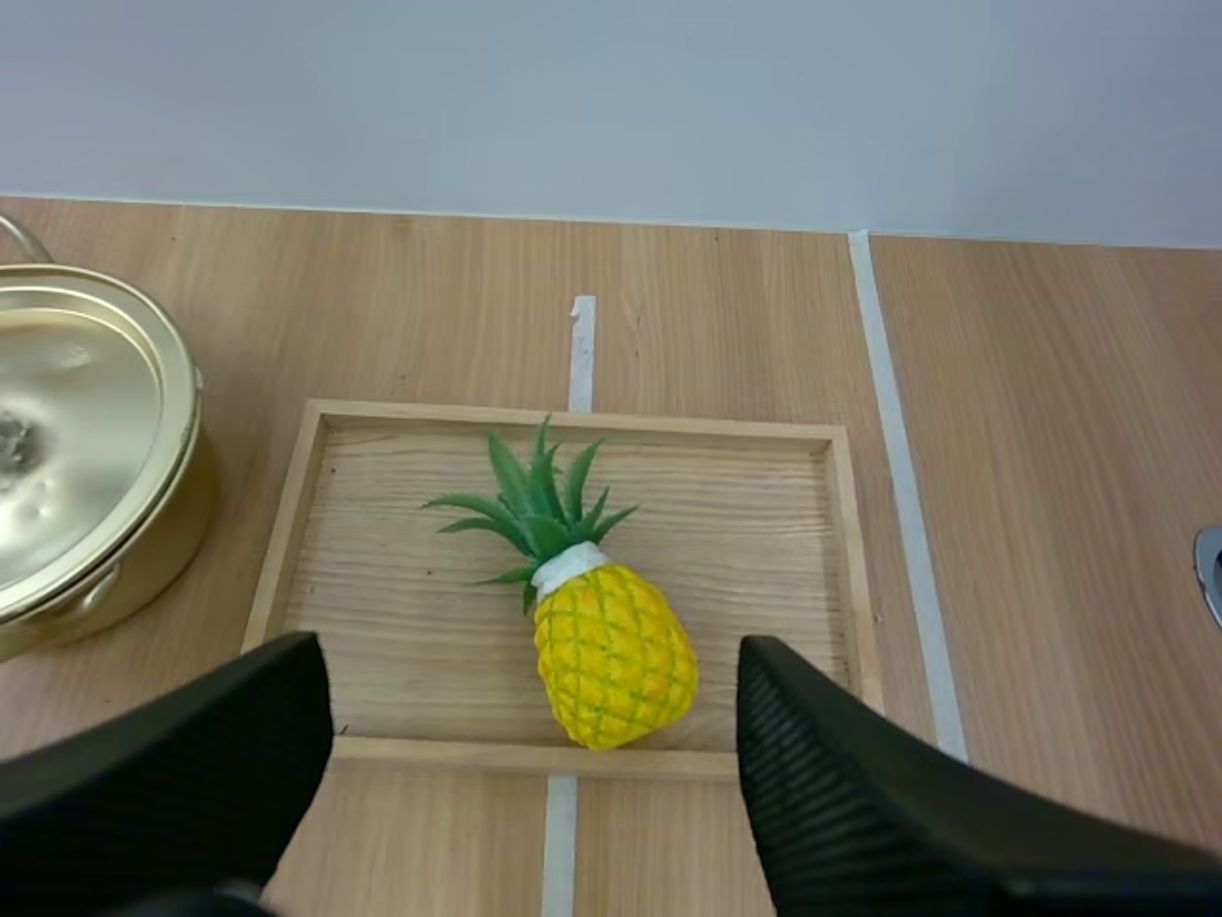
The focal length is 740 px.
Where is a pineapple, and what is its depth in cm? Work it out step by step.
Pixel: (617, 660)
Endpoints: (488, 434), (666, 724)
Apparent size = sqrt((666 - 488)^2 + (724 - 434)^2) = 340 px
Physical size: about 13.3 cm
Distance = focal length * physical size / apparent size = 740 * 13.3 / 340 = 28.9 cm
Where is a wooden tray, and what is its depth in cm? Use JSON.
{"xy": [745, 530], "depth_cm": 35.2}
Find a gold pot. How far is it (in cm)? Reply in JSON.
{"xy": [107, 467], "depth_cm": 28.5}
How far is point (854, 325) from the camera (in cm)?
42.4
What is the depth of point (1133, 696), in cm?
33.0
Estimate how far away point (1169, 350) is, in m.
0.425
